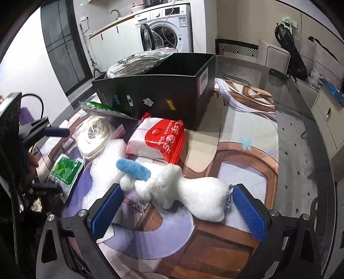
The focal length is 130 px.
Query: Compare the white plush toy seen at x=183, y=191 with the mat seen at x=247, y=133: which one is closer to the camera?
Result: the white plush toy
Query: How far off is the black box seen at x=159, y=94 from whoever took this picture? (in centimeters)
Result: 14.3 centimeters
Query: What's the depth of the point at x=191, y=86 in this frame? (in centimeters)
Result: 12.0 centimeters
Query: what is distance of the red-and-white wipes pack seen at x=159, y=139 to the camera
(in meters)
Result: 0.132 meters
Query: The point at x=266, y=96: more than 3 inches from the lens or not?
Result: yes
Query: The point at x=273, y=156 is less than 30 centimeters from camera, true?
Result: yes
